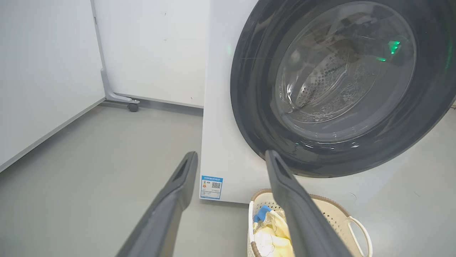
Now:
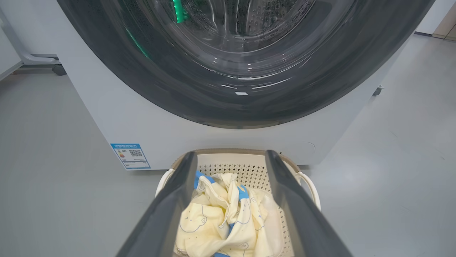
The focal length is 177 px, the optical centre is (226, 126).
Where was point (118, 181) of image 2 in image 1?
[190, 207]
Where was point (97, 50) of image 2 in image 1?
[237, 118]
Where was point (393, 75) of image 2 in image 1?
hidden
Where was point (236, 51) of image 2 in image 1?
[309, 123]
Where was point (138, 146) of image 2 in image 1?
[221, 180]
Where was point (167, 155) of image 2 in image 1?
[237, 191]
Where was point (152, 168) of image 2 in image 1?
[219, 199]
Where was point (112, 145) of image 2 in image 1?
[202, 176]
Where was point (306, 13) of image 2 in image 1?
[358, 106]
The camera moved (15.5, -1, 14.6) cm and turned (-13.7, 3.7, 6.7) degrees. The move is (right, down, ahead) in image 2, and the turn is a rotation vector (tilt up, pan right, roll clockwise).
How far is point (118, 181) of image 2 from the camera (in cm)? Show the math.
Same point in image 1: (190, 207)
Lens distortion: small
With the camera's turn undone = (190, 207) rotated by (13.7, -3.7, -6.7) degrees = (188, 165)
Parallax in x = 188 − 118 = 70 px
Pixels from centre = 188 − 226 = -38 px
Depth = (focal length × move right − pixels from centre × move ahead) / parallax = (177 × 15.5 − (-38) × 14.6) / 70 = (2743.5 − (-554.8)) / 70 = 3298.3 / 70 = 47.1 cm
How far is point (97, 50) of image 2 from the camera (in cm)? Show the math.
Same point in image 1: (237, 118)
Lens distortion: small
With the camera's turn undone = (237, 118) rotated by (13.7, -3.7, -6.7) degrees = (222, 74)
Parallax in x = 222 − 97 = 125 px
Pixels from centre = 222 − 226 = -4 px
Depth = (focal length × move right − pixels from centre × move ahead) / parallax = (177 × 15.5 − (-4) × 14.6) / 125 = (2743.5 − (-58.4)) / 125 = 2801.9 / 125 = 22.4 cm
